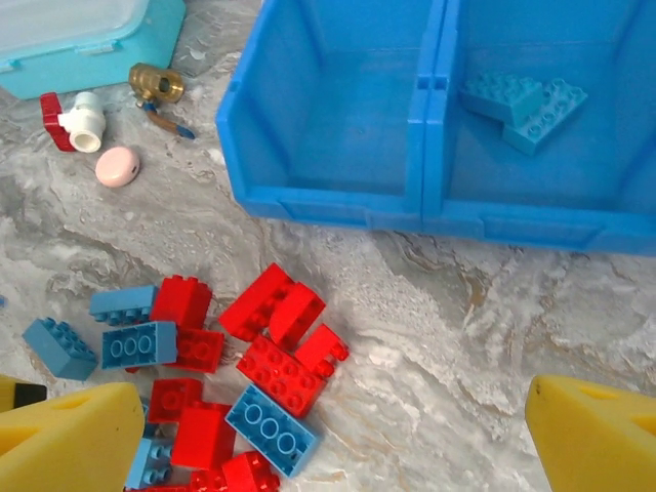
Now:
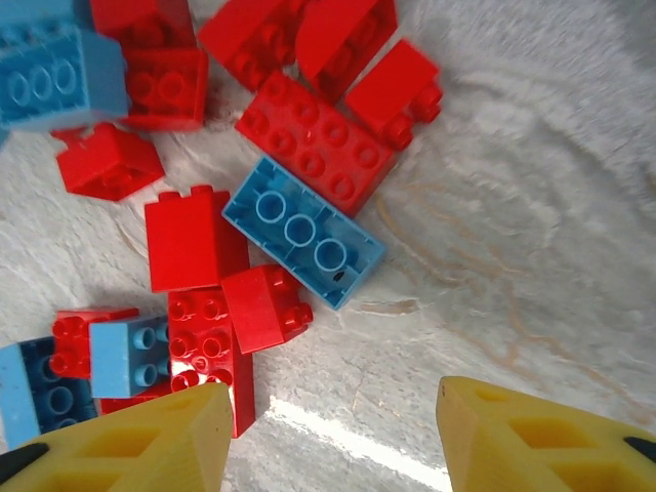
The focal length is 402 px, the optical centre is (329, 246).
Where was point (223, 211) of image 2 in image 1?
[226, 417]
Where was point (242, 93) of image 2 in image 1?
[241, 343]
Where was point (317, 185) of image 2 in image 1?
[280, 400]
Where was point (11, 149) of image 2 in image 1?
[94, 377]
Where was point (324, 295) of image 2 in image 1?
[282, 469]
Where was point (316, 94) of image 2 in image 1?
[281, 347]
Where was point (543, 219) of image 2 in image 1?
[411, 415]
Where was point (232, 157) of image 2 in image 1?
[233, 380]
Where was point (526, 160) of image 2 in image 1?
[398, 379]
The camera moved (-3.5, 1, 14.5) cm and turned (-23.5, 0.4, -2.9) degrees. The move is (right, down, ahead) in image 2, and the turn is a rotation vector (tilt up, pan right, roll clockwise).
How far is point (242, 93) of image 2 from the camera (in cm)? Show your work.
In image 1: (241, 343)
Lens distortion: small
Without the rotation = (241, 343) rotated by (23.5, -0.4, 2.9) degrees = (238, 171)
Parallax in y = 171 - 93 = 78 px
Pixels from centre = 171 - 246 = -75 px
Depth = (focal length * move down - pixels from centre * move ahead) / parallax = (402 * 1 - (-75) * 14.5) / 78 = (402 - (-1087.5)) / 78 = 1489.5 / 78 = 19.1 cm
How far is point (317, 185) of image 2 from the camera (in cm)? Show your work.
In image 1: (280, 400)
Lens distortion: small
Without the rotation = (280, 400) rotated by (23.5, -0.4, 2.9) degrees = (277, 226)
Parallax in y = 226 - 185 = 41 px
Pixels from centre = 226 - 246 = -20 px
Depth = (focal length * move down - pixels from centre * move ahead) / parallax = (402 * 1 - (-20) * 14.5) / 41 = (402 - (-290)) / 41 = 692 / 41 = 16.9 cm
